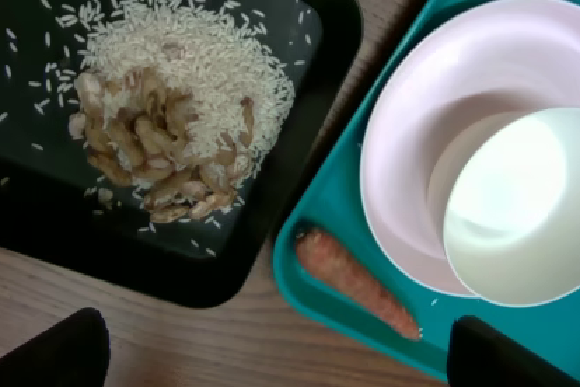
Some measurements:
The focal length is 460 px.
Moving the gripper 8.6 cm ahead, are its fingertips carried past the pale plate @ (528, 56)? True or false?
False.
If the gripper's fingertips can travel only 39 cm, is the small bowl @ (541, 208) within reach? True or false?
True.
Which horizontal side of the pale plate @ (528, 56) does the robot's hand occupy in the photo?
left
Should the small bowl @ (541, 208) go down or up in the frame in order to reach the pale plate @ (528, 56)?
up
